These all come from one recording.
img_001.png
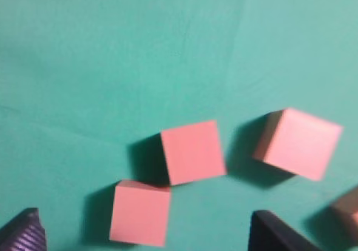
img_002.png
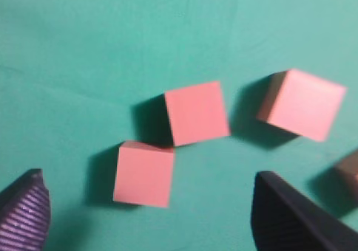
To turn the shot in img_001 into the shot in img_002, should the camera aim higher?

no

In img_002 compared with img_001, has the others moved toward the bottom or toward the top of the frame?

toward the top

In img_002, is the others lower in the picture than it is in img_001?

no

